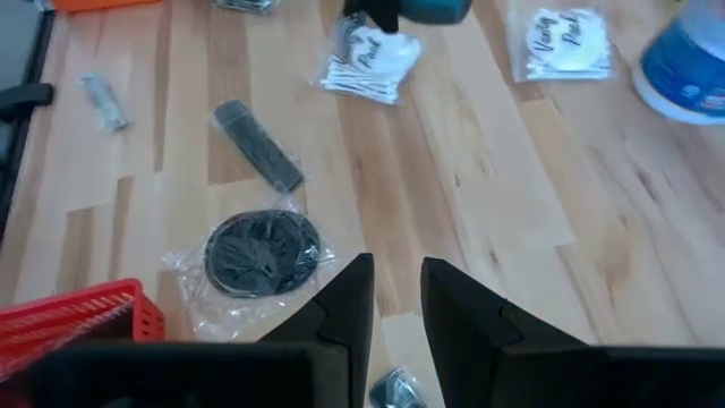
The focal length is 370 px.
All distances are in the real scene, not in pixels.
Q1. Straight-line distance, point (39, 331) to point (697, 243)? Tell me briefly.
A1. 0.516 metres

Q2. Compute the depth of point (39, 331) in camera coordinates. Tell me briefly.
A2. 0.264 metres.

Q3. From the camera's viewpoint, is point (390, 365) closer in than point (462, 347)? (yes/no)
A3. no

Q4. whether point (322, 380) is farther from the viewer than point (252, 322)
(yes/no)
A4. no

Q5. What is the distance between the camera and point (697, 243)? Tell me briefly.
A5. 0.301 metres, roughly.

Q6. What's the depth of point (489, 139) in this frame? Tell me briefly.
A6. 0.352 metres, roughly.

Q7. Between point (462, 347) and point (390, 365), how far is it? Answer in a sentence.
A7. They're about 0.220 metres apart.

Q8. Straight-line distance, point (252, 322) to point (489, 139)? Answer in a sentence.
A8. I get 0.268 metres.

